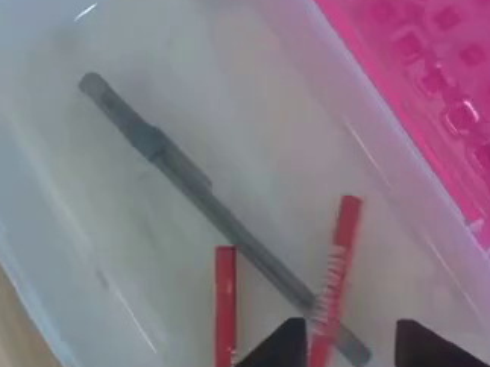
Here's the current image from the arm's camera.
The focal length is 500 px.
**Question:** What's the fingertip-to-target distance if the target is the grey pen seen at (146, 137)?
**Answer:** 131 mm.

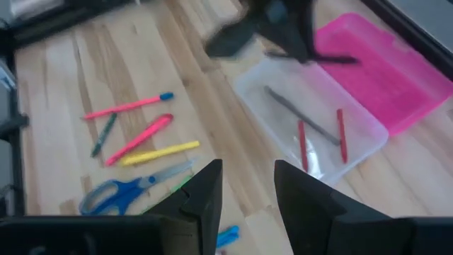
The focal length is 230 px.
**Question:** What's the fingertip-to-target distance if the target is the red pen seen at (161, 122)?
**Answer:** 318 mm.

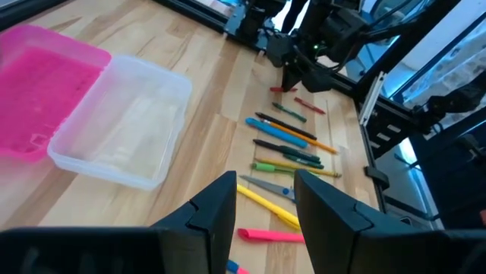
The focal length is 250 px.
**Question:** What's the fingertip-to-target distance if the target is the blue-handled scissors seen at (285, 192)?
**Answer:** 309 mm.

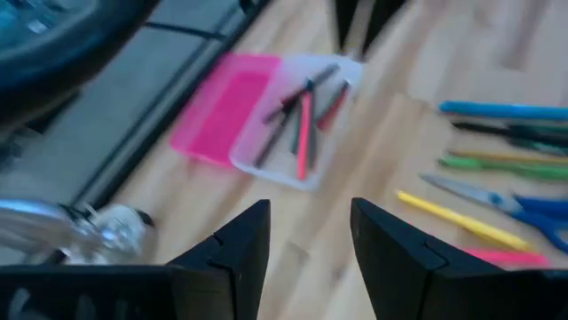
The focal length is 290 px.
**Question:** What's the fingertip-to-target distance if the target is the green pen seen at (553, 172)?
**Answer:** 336 mm.

